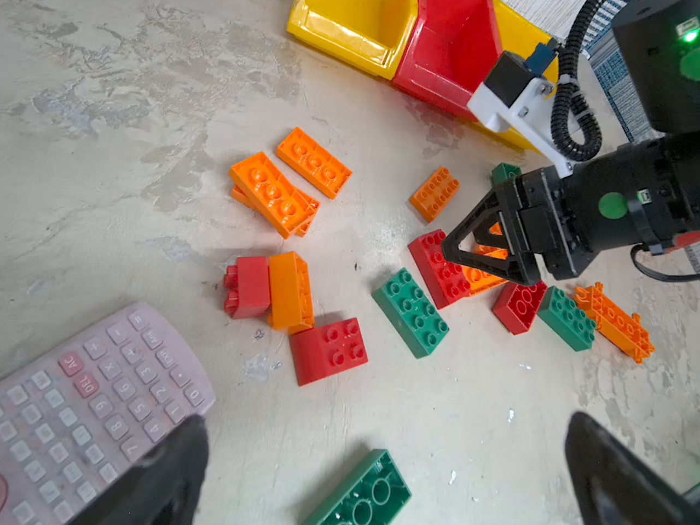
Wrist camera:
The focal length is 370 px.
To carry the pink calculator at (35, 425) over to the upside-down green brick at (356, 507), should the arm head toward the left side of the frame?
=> no
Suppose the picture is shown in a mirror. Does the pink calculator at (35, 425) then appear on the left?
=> no
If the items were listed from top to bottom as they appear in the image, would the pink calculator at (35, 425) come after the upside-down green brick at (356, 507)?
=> no
